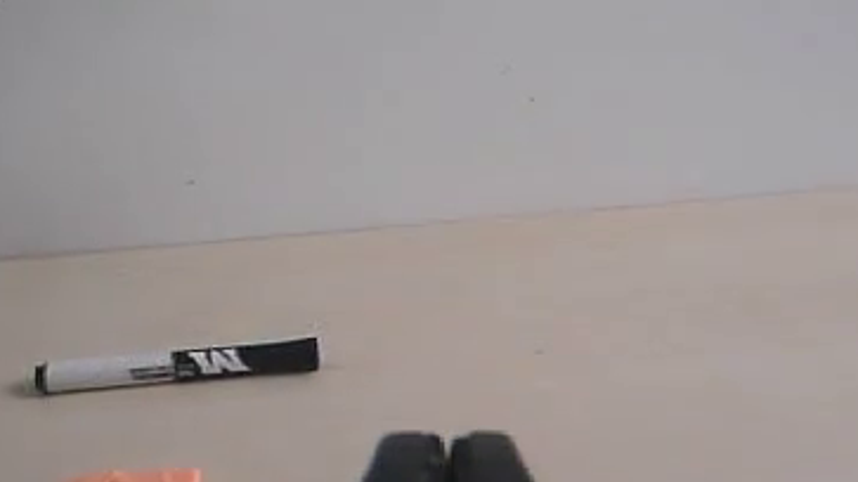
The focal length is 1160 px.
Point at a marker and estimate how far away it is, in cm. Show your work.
Location: (195, 365)
Edges: (33, 379), (318, 354)
Apparent size = √((318 − 33)² + (379 − 354)²) = 286 px
Actual size ≈ 14.6 cm
Distance from the camera = focal length × actual size / apparent size = 1160 × 14.6 / 286 = 59.2 cm
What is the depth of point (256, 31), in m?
0.669
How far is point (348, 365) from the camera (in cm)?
61.2
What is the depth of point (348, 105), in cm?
69.6
